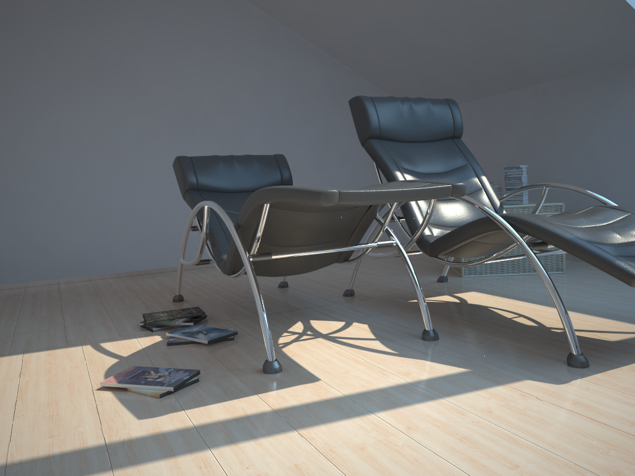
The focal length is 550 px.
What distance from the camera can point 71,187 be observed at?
4.76 m

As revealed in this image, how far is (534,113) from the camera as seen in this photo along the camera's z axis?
191 inches

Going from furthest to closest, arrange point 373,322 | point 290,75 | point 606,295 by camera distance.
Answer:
point 290,75 → point 606,295 → point 373,322

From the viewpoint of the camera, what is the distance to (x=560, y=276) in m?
3.86

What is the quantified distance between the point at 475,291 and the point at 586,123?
6.30 ft

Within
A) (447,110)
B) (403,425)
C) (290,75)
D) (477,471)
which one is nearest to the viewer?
(477,471)

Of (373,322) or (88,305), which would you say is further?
(88,305)

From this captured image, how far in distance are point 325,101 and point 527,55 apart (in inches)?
82.8

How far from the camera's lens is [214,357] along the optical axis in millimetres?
2352

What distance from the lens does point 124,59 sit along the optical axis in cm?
489

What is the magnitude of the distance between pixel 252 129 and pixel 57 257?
214 centimetres

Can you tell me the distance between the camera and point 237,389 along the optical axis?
196 cm

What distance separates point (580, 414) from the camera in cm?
160

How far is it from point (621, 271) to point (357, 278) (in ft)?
8.00

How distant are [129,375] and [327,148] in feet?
13.5

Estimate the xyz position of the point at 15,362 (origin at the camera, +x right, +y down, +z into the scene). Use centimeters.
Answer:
(-134, 55, 244)

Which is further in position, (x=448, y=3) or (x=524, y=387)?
(x=448, y=3)

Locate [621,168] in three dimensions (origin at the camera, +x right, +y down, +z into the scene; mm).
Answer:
(2298, -522, 4155)

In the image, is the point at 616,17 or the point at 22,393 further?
the point at 616,17

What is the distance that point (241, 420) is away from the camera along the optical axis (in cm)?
169

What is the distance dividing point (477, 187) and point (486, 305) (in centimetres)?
71

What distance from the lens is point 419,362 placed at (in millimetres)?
2156

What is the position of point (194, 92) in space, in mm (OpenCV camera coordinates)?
(-1159, -1369, 5178)
